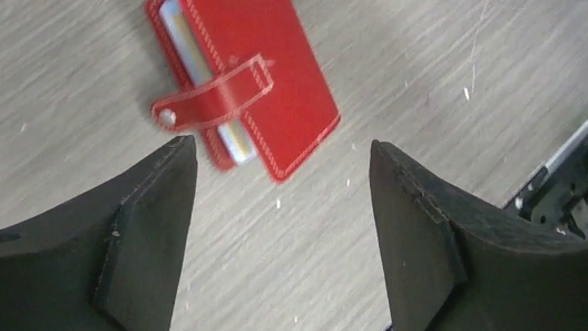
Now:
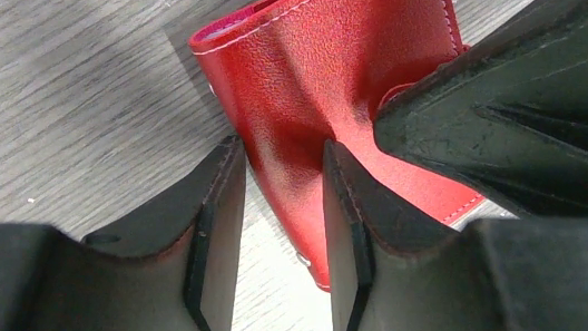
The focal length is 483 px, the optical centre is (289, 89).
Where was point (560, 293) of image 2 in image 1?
on the gripper
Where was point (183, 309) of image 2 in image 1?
on the gripper
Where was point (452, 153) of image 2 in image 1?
moved
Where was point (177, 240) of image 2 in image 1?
on the gripper
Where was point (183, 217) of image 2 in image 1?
on the gripper
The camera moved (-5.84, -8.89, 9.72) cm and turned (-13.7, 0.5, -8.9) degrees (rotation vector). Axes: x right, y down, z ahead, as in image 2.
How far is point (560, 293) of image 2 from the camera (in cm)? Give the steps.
Same point in image 1: it moves with the camera, so can't triangulate
Estimated depth ≈ 3.0 cm
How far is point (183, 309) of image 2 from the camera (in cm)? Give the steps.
Same point in image 1: it moves with the camera, so can't triangulate
Estimated depth ≈ 6.2 cm
